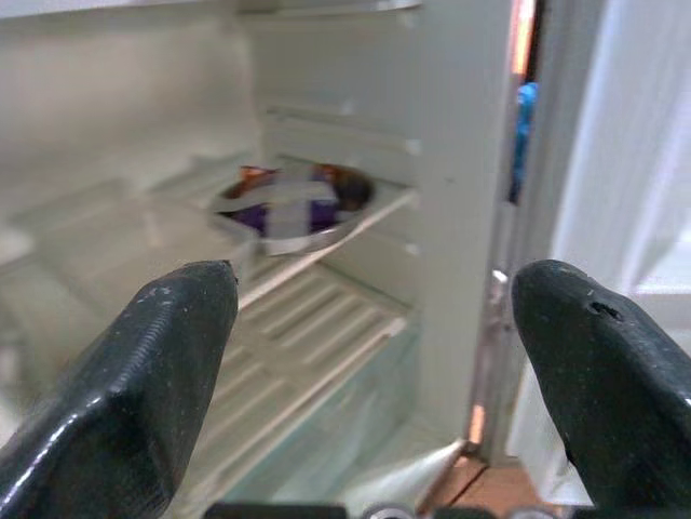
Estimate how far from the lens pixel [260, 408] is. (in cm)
It's 45.8 cm away.

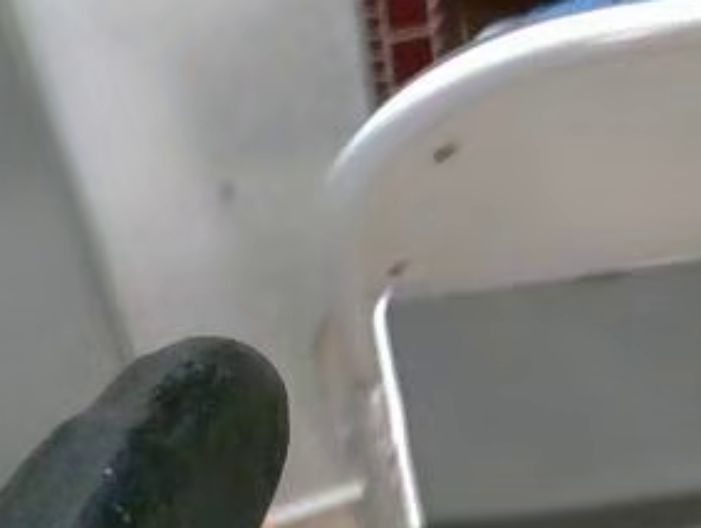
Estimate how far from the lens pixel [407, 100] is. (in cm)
It's 41.9 cm away.

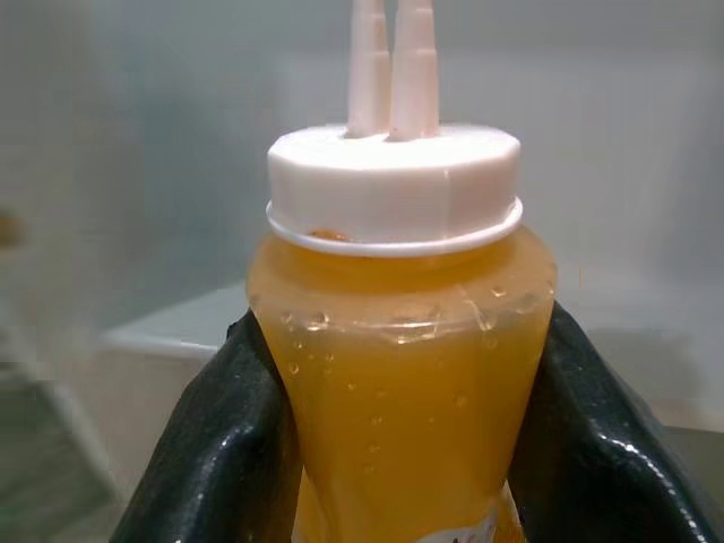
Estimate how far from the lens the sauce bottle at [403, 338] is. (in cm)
It's 5.5 cm away.

